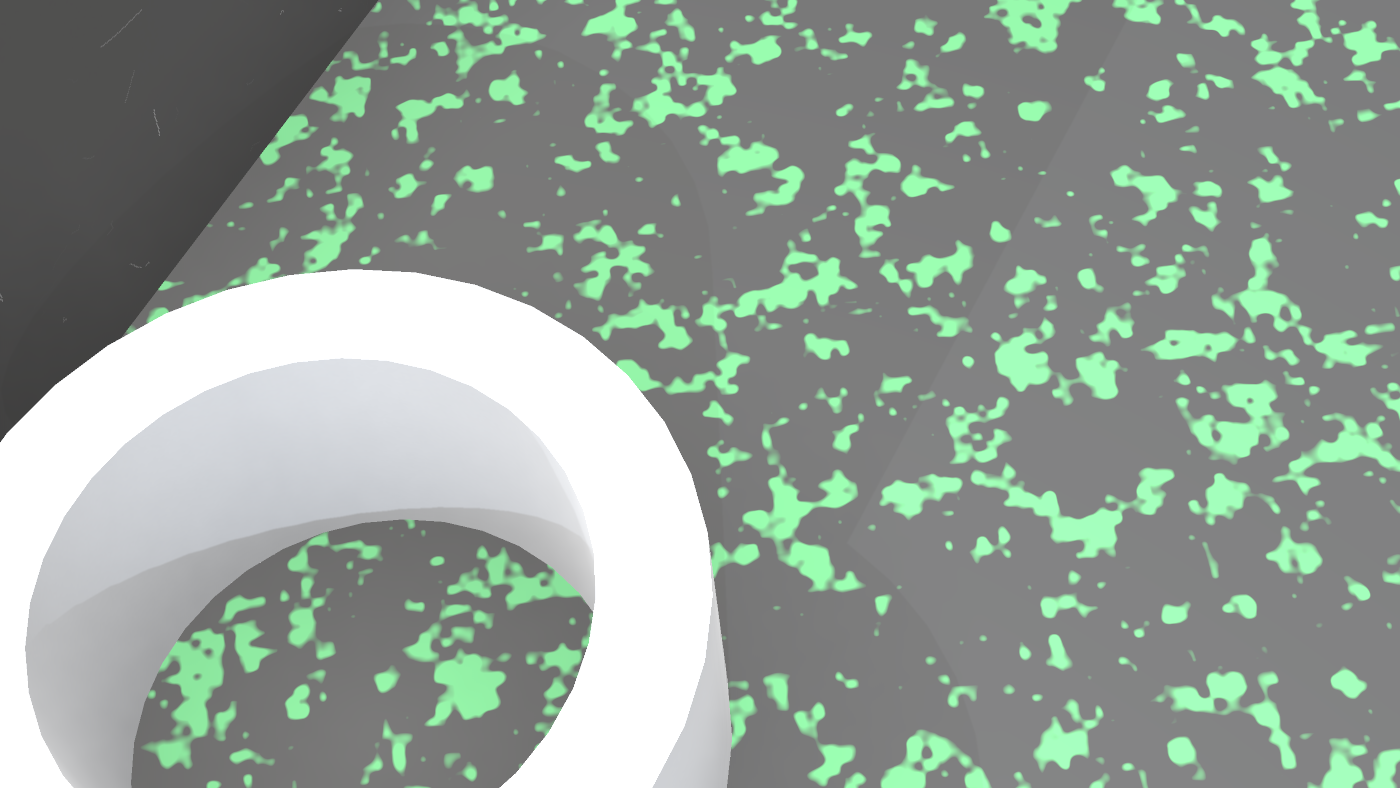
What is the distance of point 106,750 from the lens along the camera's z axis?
12.33 inches

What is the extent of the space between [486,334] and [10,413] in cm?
9.2

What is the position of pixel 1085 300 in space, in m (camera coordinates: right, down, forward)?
(0.064, -0.016, 0.358)

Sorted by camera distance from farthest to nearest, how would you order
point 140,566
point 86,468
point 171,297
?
point 171,297, point 140,566, point 86,468

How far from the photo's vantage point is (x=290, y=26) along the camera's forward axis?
379mm

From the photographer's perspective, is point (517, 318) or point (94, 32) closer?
point (517, 318)

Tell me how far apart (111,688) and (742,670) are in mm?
94

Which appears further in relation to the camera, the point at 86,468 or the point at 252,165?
the point at 252,165

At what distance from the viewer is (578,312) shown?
36.3cm

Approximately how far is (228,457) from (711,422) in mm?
79

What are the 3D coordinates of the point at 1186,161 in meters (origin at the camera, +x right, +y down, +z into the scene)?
(0.084, -0.040, 0.372)

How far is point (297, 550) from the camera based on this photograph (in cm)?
34.3

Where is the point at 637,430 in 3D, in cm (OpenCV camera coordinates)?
(-0.9, 0.5, 29.4)

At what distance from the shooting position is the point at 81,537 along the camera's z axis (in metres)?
0.299

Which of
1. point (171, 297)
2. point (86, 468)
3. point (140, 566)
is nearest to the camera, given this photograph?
point (86, 468)

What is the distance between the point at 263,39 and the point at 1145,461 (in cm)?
16.7

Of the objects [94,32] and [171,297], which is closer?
[94,32]

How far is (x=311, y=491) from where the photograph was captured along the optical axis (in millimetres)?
333

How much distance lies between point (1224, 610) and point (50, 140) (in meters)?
0.193

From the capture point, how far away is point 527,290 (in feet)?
1.202

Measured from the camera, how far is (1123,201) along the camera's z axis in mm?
368

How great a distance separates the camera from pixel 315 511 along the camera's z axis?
0.338m

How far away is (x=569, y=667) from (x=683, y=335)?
0.205ft
